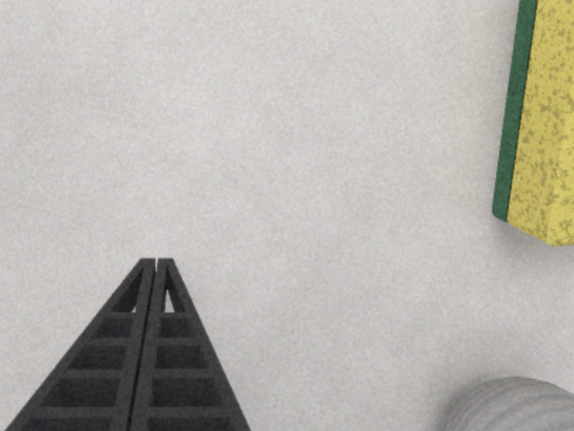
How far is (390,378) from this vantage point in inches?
7.71

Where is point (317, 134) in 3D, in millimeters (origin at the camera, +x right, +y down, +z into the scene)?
(8, -22, 159)

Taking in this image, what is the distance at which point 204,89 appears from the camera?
5.70 inches

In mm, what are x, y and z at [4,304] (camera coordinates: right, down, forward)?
(-76, 24, 147)

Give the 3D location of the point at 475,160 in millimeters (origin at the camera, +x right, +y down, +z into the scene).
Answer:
(55, -17, 178)

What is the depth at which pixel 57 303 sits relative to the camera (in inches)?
5.97

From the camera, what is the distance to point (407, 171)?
17.2 centimetres

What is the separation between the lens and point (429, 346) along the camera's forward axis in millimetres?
196

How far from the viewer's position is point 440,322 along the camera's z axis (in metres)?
0.194

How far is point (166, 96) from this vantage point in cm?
14.2

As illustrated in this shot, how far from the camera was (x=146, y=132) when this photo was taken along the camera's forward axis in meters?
0.144

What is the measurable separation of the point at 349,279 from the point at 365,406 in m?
0.047

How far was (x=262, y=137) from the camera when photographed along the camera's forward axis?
0.506 feet
